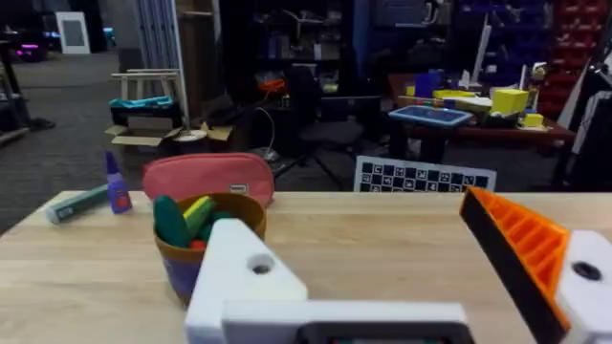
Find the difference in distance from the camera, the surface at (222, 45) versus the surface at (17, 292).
3.39 meters, approximately.
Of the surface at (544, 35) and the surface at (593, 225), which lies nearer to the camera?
The surface at (593, 225), I think.
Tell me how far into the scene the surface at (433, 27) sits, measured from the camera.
About 3.77 meters from the camera.
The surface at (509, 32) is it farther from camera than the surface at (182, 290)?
Yes.
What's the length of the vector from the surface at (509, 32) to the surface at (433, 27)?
Somewhere around 0.75 meters.
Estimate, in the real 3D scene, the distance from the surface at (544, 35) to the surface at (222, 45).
My estimate is 3.41 meters.
